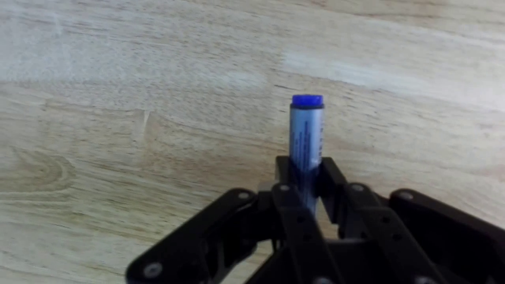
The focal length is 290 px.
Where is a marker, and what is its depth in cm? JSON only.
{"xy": [306, 138], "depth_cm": 15.6}
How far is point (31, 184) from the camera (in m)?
0.245
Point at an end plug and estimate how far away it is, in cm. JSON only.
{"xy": [307, 101], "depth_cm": 15.5}
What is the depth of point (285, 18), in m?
0.224
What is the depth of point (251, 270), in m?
0.244
